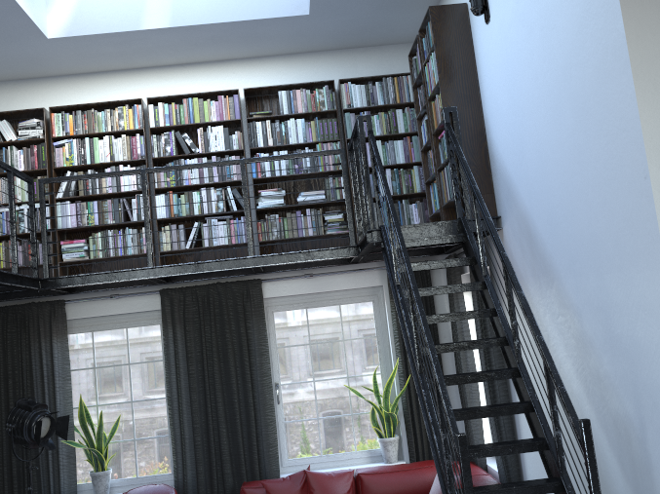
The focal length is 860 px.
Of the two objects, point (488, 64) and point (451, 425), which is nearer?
point (451, 425)

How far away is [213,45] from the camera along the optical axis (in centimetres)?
780

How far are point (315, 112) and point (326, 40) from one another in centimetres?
70

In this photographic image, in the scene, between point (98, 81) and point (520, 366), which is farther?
point (98, 81)

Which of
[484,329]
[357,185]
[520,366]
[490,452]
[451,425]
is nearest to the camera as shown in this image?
[451,425]

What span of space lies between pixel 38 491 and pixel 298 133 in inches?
155

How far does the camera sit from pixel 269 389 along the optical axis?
7933 mm

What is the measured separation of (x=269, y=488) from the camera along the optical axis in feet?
24.3

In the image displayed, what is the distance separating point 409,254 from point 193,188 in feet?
6.94

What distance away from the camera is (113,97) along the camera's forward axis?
26.9ft

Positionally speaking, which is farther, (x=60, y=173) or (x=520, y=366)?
(x=60, y=173)

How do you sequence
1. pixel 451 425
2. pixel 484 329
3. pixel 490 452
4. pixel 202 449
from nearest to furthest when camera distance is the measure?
pixel 451 425, pixel 490 452, pixel 484 329, pixel 202 449

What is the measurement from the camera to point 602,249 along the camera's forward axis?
424 centimetres

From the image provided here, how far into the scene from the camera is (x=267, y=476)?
308 inches

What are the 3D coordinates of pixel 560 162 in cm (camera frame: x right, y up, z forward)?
(126, 46, 471)

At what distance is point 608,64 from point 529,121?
130 centimetres

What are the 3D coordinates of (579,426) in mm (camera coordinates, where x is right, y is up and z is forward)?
(1122, -802, 3966)

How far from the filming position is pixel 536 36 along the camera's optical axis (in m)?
4.84

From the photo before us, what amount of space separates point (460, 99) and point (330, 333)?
2.88 metres

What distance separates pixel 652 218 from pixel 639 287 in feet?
1.26

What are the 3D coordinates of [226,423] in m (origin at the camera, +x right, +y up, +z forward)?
(-0.93, -1.58, 7.88)

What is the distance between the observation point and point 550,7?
14.9 ft

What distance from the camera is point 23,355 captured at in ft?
25.8
